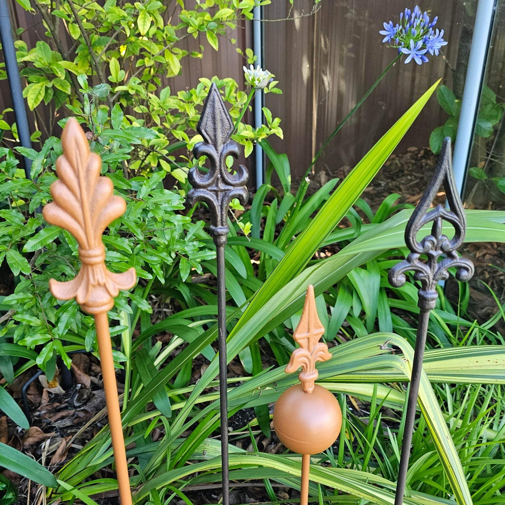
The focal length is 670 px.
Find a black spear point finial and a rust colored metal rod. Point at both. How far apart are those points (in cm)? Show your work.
Black spear point finial: at (436, 237), depth ≈ 76.1 cm
Rust colored metal rod: at (217, 207), depth ≈ 81.8 cm
Offset across the image ≈ 25.6 cm
Depth offset = 81.8 − 76.1 = 5.7 cm
Distance = √(offset across the image² + depth offset²) = √(25.6² + 5.7²) = 26.2 cm
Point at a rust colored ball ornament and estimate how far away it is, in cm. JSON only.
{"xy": [307, 419], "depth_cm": 82.0}
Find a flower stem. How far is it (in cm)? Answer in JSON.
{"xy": [350, 114], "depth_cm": 163.8}
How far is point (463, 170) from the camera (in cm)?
196.0
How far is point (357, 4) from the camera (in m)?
2.248
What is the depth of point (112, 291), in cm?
70.0
